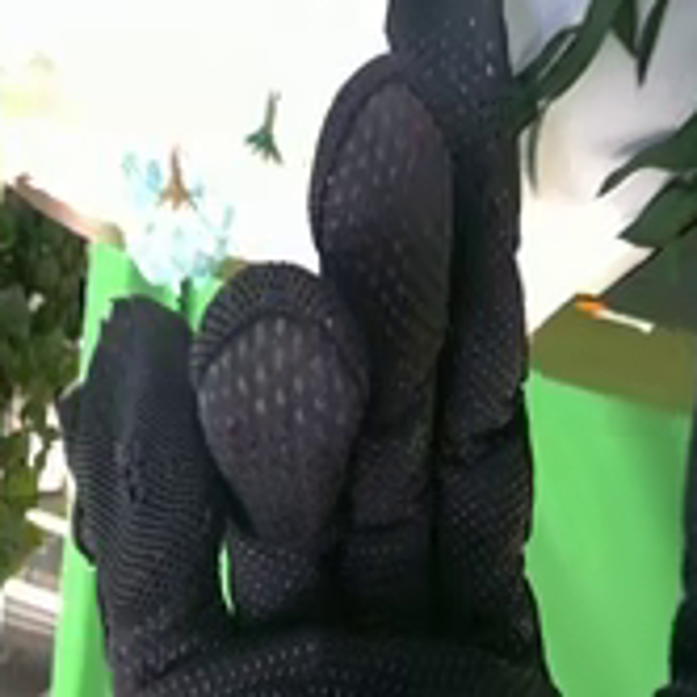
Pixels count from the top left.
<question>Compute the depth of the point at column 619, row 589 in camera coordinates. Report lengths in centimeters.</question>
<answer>~104.8 centimeters</answer>
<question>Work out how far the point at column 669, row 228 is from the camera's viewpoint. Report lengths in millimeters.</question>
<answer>~153 millimeters</answer>
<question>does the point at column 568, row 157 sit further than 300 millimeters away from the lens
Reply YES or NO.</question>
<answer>NO</answer>
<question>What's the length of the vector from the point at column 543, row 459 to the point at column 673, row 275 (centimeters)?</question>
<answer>~95.1 centimeters</answer>
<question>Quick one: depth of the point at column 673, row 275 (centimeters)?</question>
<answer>~17.4 centimeters</answer>
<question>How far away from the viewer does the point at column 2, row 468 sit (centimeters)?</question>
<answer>~259.0 centimeters</answer>
